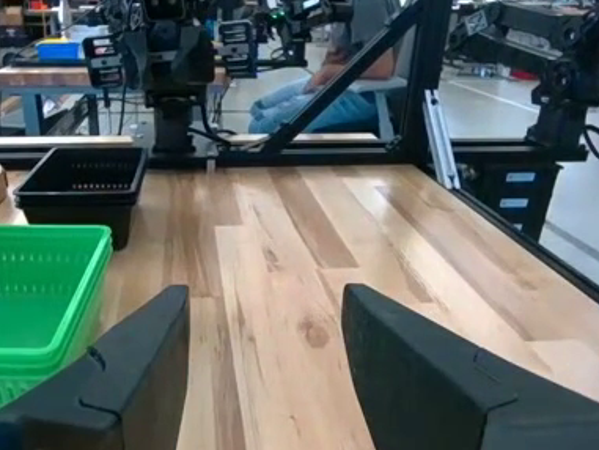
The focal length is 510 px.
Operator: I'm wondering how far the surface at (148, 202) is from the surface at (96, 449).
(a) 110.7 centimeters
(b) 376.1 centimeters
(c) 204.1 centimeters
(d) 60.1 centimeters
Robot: (d) 60.1 centimeters
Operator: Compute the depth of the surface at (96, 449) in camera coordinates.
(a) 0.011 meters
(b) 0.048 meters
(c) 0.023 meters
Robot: (b) 0.048 meters
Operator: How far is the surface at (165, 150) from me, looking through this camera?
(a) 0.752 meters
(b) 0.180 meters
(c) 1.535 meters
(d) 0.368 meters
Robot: (a) 0.752 meters
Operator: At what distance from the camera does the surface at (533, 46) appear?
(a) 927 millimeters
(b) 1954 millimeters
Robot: (a) 927 millimeters
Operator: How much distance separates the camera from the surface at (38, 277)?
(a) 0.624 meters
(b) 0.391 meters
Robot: (b) 0.391 meters
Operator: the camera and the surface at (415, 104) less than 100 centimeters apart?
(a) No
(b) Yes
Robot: (b) Yes
